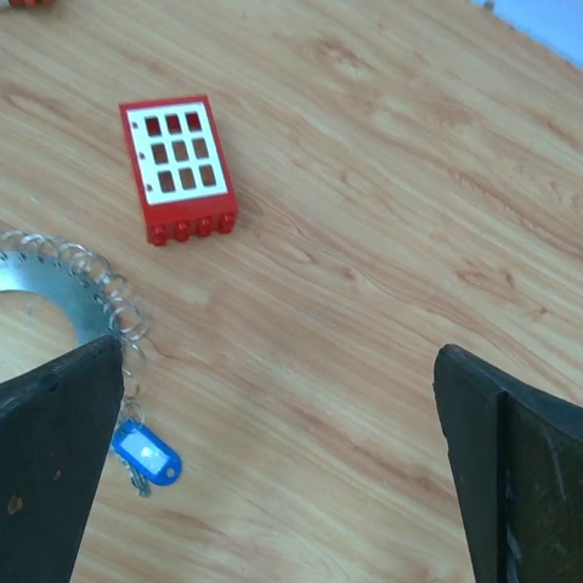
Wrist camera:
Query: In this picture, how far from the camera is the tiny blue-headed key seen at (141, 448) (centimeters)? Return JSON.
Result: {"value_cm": 32.5}
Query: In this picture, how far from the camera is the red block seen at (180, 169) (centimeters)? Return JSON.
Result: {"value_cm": 35.8}
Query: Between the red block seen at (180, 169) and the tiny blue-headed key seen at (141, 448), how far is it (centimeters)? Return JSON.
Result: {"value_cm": 18.6}
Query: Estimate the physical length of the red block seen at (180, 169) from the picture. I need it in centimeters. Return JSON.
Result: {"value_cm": 9.9}
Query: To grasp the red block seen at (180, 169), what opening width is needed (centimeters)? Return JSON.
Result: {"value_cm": 6.1}
